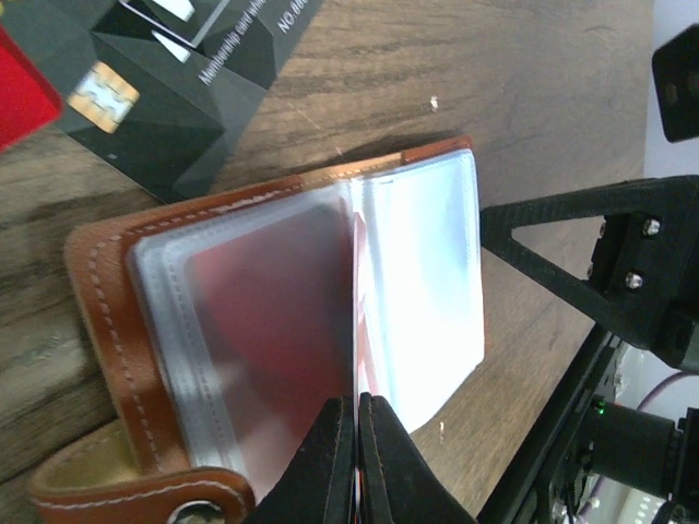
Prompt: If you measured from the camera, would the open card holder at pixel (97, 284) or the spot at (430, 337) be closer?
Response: The open card holder at pixel (97, 284).

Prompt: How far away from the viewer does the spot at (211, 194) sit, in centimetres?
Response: 10cm.

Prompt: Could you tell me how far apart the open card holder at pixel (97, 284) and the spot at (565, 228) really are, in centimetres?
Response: 30cm.

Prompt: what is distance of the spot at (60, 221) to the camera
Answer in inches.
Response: 3in.

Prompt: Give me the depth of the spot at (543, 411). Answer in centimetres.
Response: 33cm.

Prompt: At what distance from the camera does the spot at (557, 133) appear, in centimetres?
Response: 27cm.

